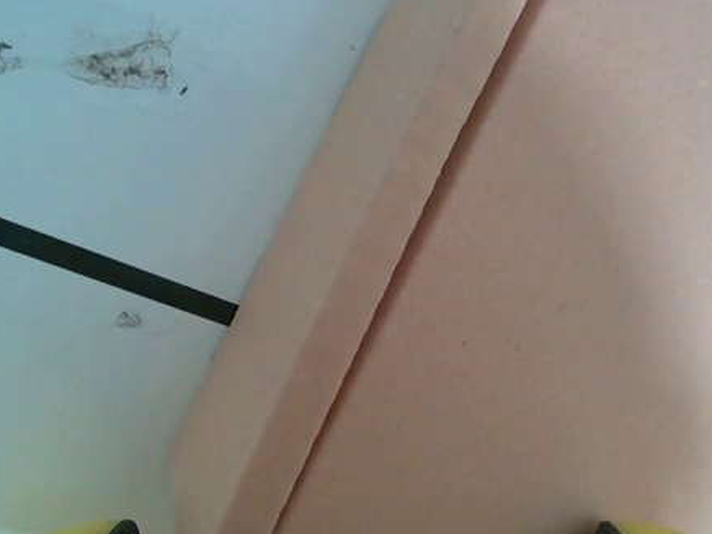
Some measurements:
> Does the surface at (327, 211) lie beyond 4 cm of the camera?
Yep.
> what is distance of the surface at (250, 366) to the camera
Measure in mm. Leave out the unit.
85
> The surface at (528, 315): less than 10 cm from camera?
Yep.
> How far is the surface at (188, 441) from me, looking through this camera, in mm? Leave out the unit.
97
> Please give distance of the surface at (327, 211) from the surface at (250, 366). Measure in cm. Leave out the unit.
2.3
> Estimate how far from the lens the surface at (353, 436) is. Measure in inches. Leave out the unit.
2.9
